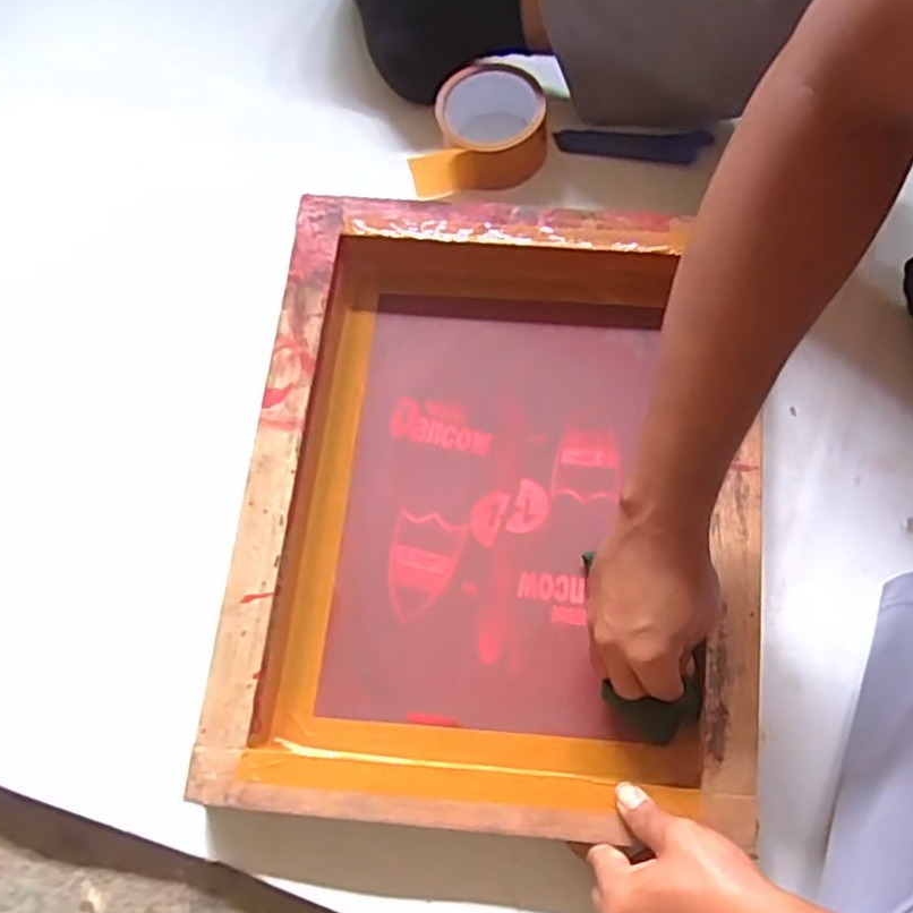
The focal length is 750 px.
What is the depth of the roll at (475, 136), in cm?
63.3
